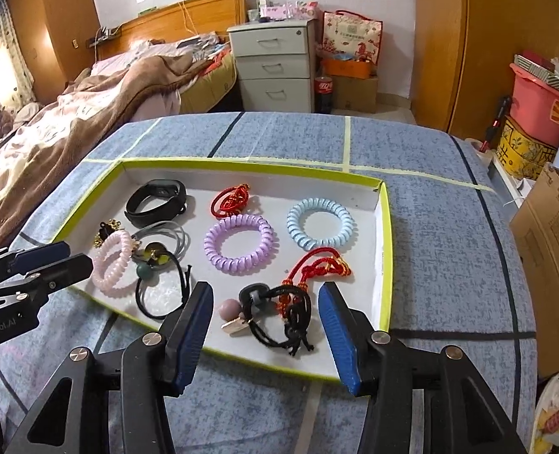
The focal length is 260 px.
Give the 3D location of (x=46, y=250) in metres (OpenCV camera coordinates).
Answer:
(-0.189, 0.020, 0.146)

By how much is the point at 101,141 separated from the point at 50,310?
22.98 inches

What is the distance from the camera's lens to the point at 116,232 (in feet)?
0.63

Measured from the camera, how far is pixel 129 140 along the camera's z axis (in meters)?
0.35

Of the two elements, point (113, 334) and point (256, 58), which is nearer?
point (113, 334)

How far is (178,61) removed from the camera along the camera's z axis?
1046 mm

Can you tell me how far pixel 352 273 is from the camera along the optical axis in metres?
0.18

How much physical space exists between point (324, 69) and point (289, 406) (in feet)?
5.06

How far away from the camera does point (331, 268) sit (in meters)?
0.17

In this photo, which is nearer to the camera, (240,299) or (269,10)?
(240,299)

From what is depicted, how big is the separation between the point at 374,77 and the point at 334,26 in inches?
15.19

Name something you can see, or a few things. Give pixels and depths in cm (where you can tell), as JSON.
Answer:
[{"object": "small gold charm", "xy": [235, 326], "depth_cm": 14.9}, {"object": "green bead", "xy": [148, 272], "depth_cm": 17.7}, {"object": "table", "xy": [455, 236], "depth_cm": 18.6}, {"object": "blue coil hair tie", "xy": [320, 224]}, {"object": "purple coil hair tie", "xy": [241, 242]}, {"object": "brown blanket", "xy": [77, 127], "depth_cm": 57.3}]

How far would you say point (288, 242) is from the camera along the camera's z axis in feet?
0.65

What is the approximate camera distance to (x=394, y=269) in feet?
0.57

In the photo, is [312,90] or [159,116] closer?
[159,116]

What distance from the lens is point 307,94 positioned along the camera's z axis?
3.984 ft

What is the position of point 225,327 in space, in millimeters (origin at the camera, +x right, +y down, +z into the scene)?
(-33, 63, 150)

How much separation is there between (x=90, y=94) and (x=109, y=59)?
29.21 inches
